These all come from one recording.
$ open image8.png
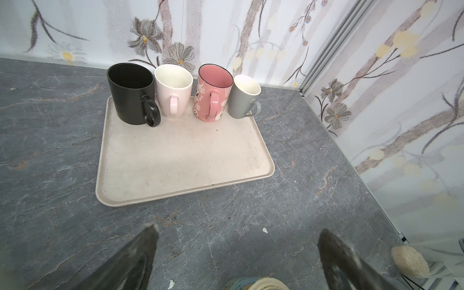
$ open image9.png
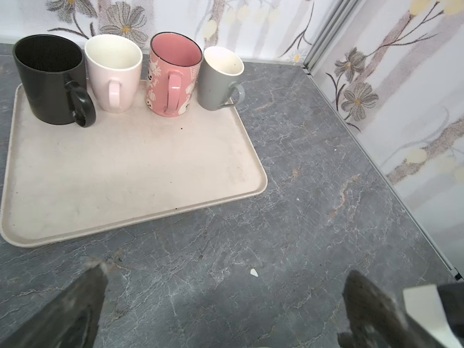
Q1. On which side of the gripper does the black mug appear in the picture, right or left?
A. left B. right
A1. A

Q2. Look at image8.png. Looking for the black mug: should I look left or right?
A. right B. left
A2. B

